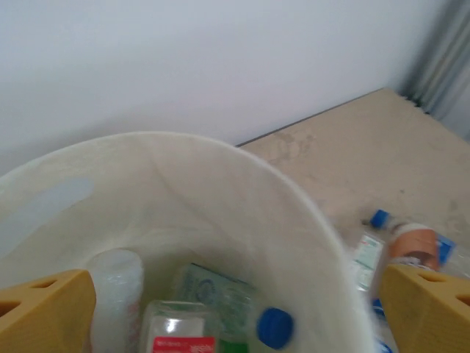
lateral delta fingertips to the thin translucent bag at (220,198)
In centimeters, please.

1.2 centimeters to the left

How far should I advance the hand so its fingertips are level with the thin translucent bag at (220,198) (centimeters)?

14.9 centimeters

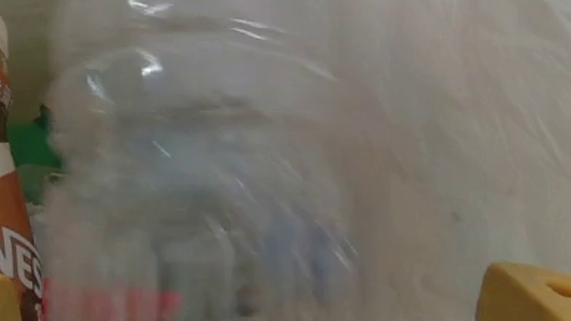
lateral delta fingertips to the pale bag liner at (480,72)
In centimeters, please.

6.0 centimeters to the right

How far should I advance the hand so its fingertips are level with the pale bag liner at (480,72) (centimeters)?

6.2 centimeters

